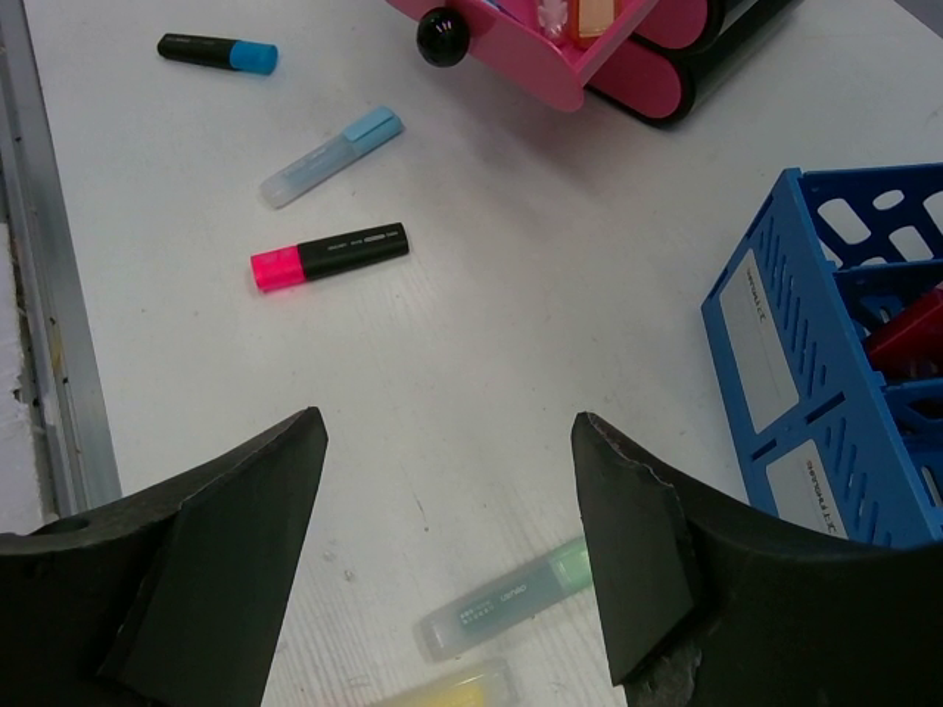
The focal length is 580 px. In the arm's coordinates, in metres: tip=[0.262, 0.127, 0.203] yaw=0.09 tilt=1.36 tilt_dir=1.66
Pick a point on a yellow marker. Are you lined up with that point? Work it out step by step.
Yellow marker: pixel (482, 685)
Spot straight below the gripper: (462, 549)
Offset right in the image: about 0.010 m
Offset up in the image: about -0.066 m
Image right, in the arm's axes = (cos(yaw), sin(yaw)) = (cos(0.09), sin(0.09)) = (0.996, 0.090)
Image up, in the arm's axes = (-sin(yaw), cos(yaw)) = (-0.090, 0.996)
Move = offset right * image right + offset up * image up = 0.010 * (0.996, 0.090) + (-0.066) * (-0.090, 0.996) = (0.016, -0.065) m
New position = tip + move = (0.262, 0.127) + (0.016, -0.065) = (0.278, 0.062) m
Length of the move = sqrt(0.016^2 + (-0.065)^2) = 0.067 m
Lined up (within 0.02 m)? 0.067 >= 0.02, so no
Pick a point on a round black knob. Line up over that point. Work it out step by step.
Round black knob: pixel (444, 36)
Spot straight below the gripper: (462, 549)
Offset right in the image: about -0.011 m
Offset up in the image: about 0.249 m
Image right, in the arm's axes = (cos(yaw), sin(yaw)) = (cos(0.09), sin(0.09)) = (0.996, 0.090)
Image up, in the arm's axes = (-sin(yaw), cos(yaw)) = (-0.090, 0.996)
Move = offset right * image right + offset up * image up = -0.011 * (0.996, 0.090) + 0.249 * (-0.090, 0.996) = (-0.033, 0.247) m
New position = tip + move = (0.262, 0.127) + (-0.033, 0.247) = (0.229, 0.374) m
Length of the move = sqrt((-0.033)^2 + 0.247^2) = 0.249 m
Lined up before the move (within 0.02 m)? 0.249 >= 0.02, so no
